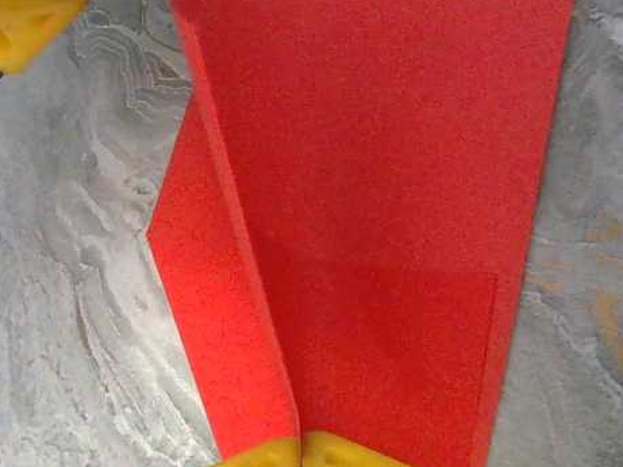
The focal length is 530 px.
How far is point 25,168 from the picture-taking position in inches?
7.55

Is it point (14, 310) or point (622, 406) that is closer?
point (622, 406)

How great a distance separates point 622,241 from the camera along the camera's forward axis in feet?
0.28

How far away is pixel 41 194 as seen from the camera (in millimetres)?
181

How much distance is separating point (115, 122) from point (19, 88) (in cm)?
7.4

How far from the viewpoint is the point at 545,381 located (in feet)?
0.28

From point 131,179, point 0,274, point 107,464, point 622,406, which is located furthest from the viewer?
point 0,274

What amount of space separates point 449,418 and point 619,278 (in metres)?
0.04

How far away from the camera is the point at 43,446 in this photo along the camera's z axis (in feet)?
0.47

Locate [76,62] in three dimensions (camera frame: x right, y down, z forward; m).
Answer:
(-0.087, -0.063, 0.194)

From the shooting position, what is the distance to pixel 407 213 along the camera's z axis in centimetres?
10.5

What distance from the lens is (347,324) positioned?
105 mm

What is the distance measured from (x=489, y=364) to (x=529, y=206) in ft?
0.09

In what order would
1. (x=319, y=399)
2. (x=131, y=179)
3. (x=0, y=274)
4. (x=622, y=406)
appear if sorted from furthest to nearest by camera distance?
1. (x=0, y=274)
2. (x=131, y=179)
3. (x=319, y=399)
4. (x=622, y=406)

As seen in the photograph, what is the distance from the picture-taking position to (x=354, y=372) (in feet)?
0.33

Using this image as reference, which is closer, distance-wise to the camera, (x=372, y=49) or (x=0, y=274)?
(x=372, y=49)

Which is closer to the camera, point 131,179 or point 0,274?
point 131,179

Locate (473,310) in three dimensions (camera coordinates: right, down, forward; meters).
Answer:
(0.029, 0.014, 0.093)

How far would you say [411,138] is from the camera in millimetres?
109

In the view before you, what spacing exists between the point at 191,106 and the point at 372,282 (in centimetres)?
8.0

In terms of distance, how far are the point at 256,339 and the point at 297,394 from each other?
16mm

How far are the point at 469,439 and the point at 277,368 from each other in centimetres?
4.1

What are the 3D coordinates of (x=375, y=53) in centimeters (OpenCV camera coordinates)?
(1.4, -4.0, 12.0)
